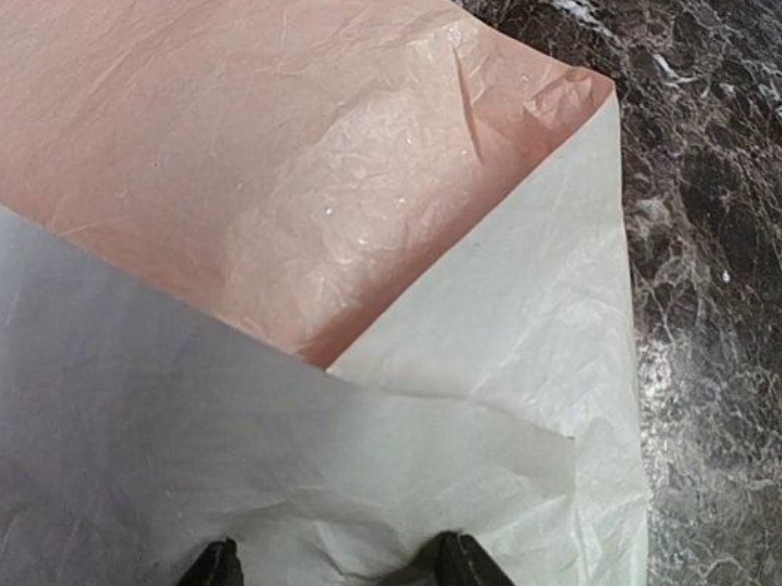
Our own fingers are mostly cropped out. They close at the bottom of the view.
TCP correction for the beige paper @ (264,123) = 22 mm to the left; 74 mm up
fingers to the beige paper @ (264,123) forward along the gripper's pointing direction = 90 mm
